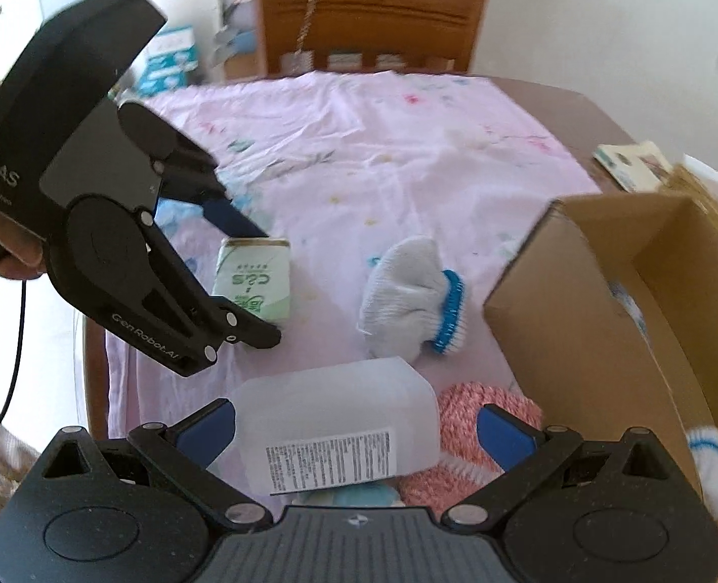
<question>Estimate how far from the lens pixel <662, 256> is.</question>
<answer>0.273m</answer>
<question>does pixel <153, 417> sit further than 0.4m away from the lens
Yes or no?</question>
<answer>no</answer>
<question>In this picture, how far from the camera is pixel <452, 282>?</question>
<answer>0.230m</answer>
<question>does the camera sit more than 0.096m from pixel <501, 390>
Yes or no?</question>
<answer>yes</answer>
